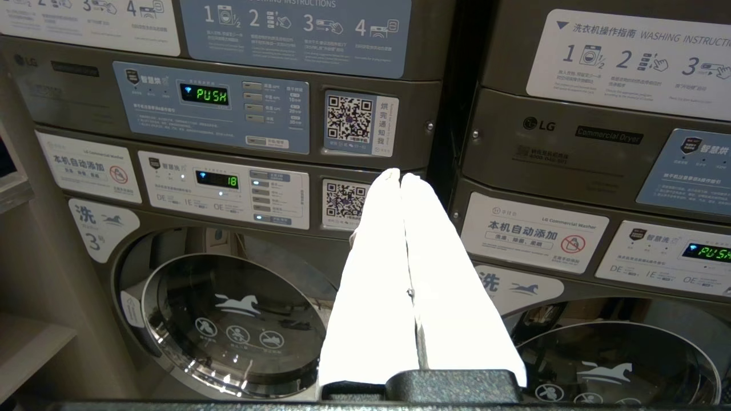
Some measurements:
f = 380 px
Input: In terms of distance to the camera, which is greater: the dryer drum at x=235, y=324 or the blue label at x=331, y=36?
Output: The dryer drum.
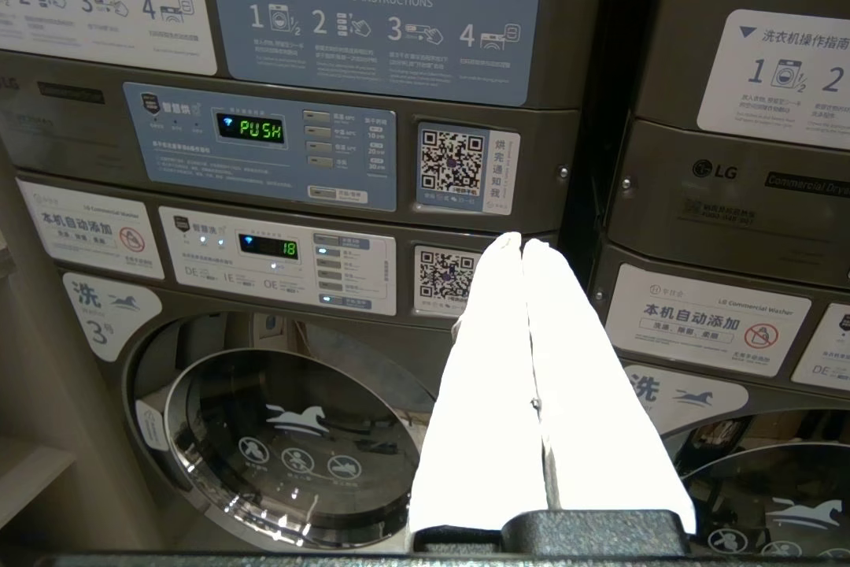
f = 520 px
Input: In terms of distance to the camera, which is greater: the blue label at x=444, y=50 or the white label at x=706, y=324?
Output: The white label.
